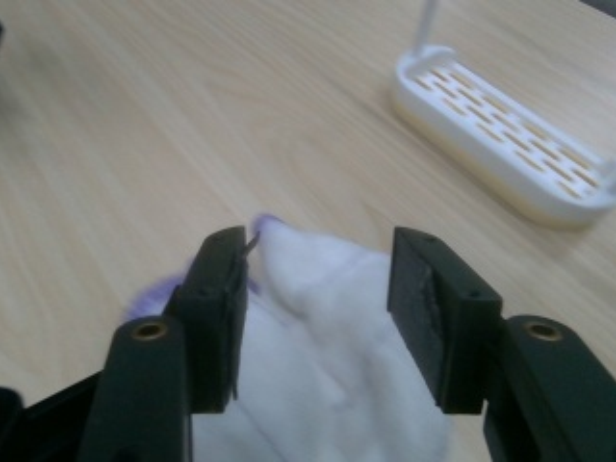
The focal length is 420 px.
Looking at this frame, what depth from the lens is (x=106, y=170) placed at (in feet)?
0.856

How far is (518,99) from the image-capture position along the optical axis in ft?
1.086

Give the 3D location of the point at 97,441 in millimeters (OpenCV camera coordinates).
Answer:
(-24, 24, 46)

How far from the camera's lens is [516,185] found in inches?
10.26

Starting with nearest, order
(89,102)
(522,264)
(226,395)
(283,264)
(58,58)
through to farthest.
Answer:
(226,395) → (283,264) → (522,264) → (89,102) → (58,58)

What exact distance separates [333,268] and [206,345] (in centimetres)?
16.3

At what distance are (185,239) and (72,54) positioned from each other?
20.4 cm

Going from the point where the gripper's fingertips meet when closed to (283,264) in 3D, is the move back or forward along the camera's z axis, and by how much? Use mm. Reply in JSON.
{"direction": "forward", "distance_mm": 116}

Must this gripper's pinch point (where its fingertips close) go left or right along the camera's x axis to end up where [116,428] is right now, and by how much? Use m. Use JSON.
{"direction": "left", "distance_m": 0.024}

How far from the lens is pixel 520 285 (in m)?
0.242

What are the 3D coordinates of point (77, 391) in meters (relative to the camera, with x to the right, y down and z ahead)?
(-0.036, 0.025, 0.062)

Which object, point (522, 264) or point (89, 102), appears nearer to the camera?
point (522, 264)

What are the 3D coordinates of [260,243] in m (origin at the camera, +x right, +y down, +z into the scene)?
(-0.028, 0.007, 0.241)

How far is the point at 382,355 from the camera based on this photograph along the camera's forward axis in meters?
0.210

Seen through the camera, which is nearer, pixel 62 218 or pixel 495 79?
pixel 62 218

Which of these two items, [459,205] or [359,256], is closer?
[359,256]

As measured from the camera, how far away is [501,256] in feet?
0.825

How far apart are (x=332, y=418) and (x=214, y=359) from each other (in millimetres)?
143

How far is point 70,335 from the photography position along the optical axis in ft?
0.666

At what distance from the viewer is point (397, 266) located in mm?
102

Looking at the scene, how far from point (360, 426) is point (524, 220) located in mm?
163

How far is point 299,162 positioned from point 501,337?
0.219 meters

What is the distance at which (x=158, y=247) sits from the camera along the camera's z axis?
235mm

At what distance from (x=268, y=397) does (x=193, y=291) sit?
142 mm

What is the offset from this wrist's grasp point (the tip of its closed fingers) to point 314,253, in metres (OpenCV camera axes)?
(0.002, 0.006, 0.122)

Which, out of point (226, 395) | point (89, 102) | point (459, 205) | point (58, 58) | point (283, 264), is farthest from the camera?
point (58, 58)

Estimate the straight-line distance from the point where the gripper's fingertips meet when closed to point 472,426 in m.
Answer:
0.142
